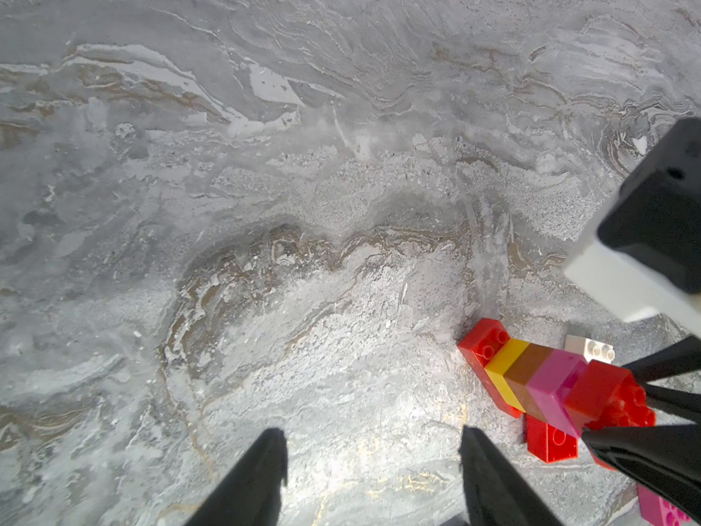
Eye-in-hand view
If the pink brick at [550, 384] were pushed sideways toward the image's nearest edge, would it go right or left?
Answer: Right.
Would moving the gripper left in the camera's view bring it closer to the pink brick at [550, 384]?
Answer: No.
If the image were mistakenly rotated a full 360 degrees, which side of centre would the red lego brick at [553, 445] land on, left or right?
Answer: Right.
